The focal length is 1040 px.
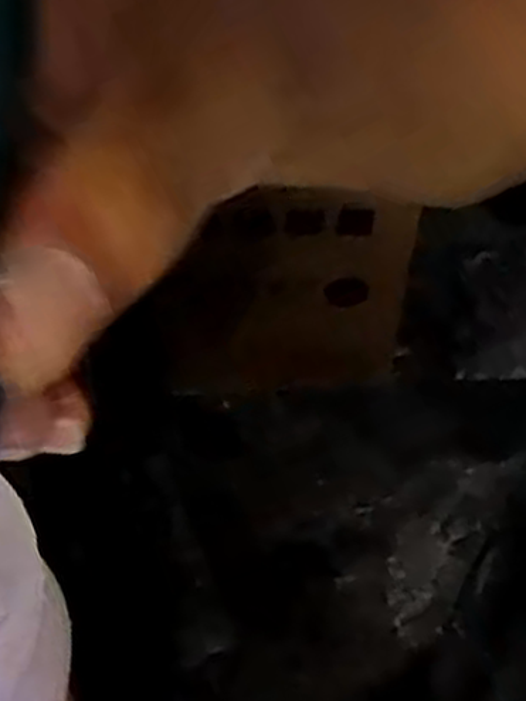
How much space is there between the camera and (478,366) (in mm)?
1161

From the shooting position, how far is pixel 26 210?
0.129m

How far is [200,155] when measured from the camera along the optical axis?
152 mm

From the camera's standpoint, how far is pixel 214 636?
0.449m

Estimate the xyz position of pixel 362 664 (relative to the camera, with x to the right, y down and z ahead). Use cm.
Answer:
(4.0, 12.4, 42.0)

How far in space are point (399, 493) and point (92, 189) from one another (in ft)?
1.144

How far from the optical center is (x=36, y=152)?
0.439ft

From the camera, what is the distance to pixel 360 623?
432mm

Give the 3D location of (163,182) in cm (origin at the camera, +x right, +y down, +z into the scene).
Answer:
(-1.4, -2.4, 14.6)

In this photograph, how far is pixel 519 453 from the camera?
0.451 m

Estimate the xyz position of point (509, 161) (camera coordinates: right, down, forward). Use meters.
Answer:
(0.086, -0.066, 0.355)

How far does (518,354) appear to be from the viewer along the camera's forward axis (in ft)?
3.870

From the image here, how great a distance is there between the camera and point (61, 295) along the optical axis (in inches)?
5.12
